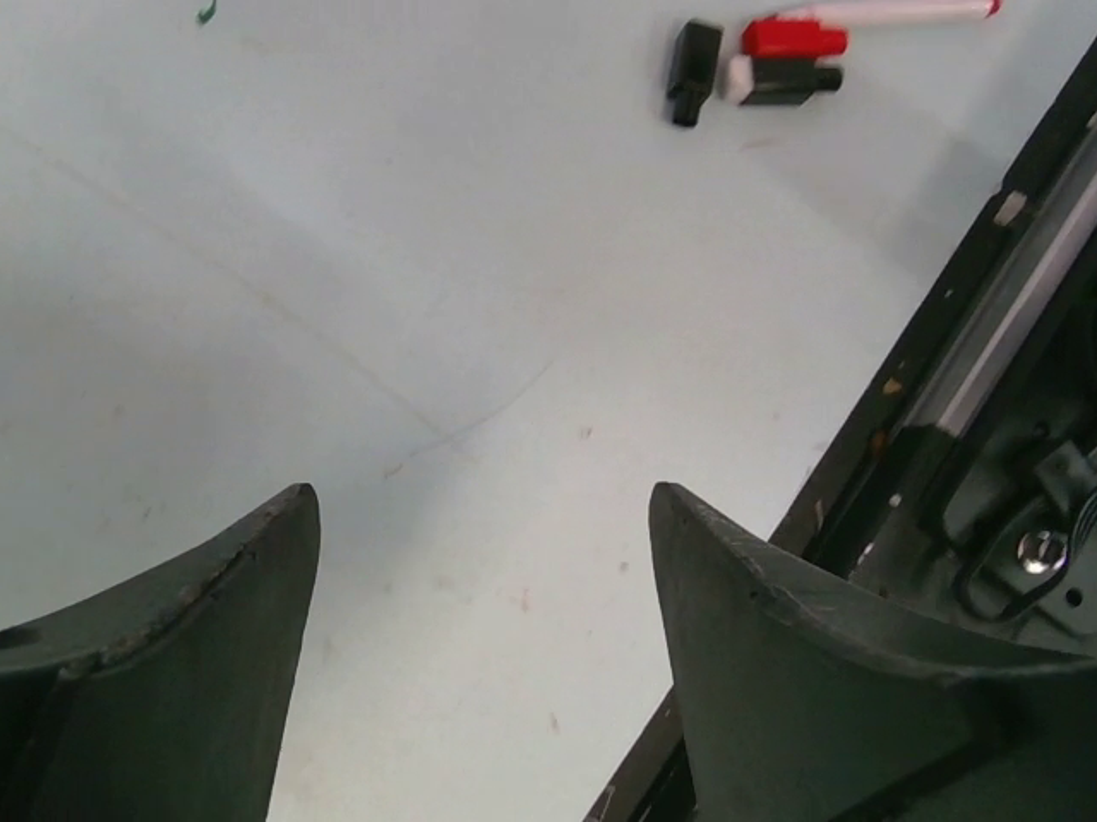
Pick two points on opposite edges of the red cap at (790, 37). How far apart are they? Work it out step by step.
Real span: about 3.6 cm
Opposite edges: (743, 37), (847, 37)
Apparent span = 847 - 743 = 104 px
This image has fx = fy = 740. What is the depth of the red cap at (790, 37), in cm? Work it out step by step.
Distance from the camera = focal length * real span / apparent span = 740 * 3.6 / 104 = 25.6 cm
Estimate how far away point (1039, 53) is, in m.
0.27
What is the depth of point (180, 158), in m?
0.23
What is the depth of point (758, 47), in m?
0.24
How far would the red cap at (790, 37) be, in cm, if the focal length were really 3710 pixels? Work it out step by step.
Distance from the camera = focal length * real span / apparent span = 3710 * 3.6 / 104 = 128.4 cm
